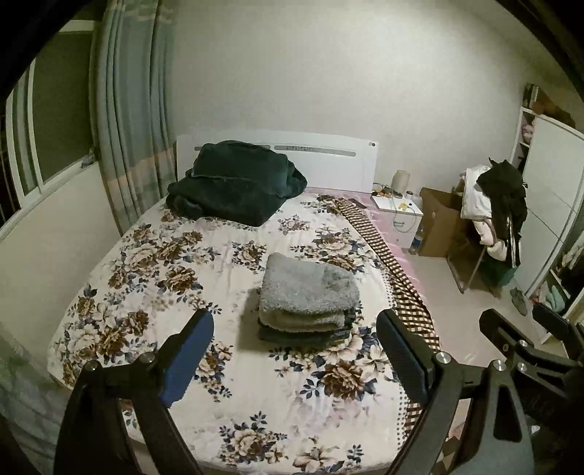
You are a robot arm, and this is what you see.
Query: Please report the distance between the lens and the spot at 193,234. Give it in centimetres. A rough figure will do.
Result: Around 121 centimetres.
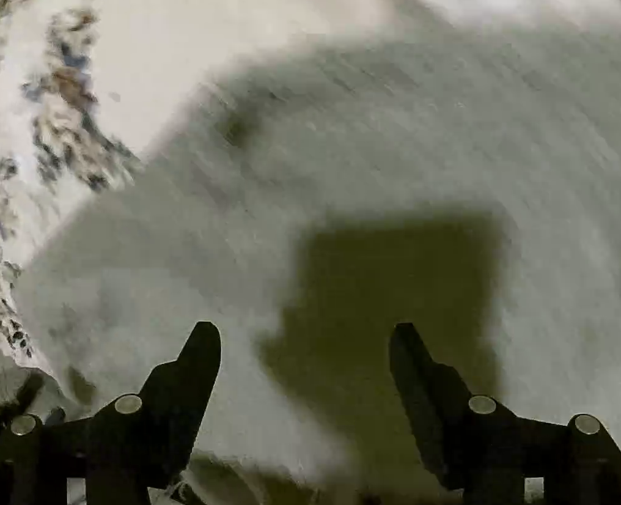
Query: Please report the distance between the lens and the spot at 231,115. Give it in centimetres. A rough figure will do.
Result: Around 14 centimetres.
